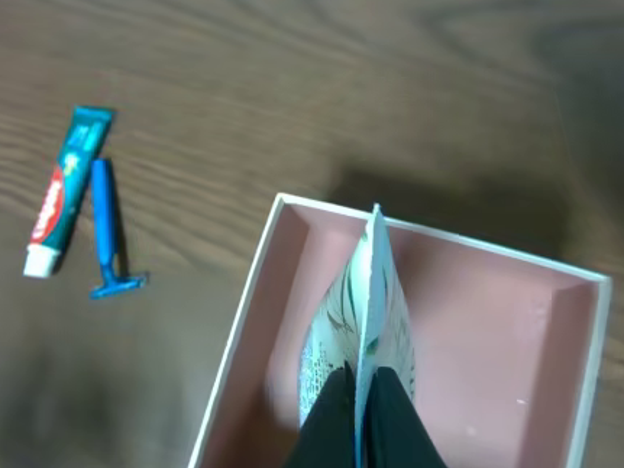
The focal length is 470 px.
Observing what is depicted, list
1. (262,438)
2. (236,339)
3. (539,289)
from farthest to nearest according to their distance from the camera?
(262,438) > (539,289) > (236,339)

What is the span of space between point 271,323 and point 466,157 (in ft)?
0.631

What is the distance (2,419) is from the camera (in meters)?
0.386

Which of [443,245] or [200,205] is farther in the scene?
[200,205]

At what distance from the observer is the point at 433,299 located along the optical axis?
0.335 m

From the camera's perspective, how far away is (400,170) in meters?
0.361

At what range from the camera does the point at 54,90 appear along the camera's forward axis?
43.9 cm

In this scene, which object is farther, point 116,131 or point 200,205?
point 116,131

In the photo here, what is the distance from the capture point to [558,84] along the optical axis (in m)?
0.349

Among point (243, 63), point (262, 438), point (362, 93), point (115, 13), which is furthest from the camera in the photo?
point (115, 13)

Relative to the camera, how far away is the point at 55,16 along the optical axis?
455 mm

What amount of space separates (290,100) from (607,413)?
13.06 inches

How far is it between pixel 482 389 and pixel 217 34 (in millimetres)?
360

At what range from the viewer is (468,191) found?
347 millimetres

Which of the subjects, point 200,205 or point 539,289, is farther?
point 200,205

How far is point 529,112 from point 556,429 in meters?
0.231

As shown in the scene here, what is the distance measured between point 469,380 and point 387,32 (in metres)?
0.283

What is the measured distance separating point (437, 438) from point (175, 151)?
0.301 meters

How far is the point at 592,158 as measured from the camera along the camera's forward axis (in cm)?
33.3

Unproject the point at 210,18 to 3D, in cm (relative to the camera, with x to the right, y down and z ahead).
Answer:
(-8.8, -19.0, 42.2)

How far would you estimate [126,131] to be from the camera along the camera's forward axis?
16.37 inches

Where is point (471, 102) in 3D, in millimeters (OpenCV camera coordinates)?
(126, -105, 361)

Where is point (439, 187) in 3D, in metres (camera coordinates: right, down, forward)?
(0.098, -0.036, 0.353)
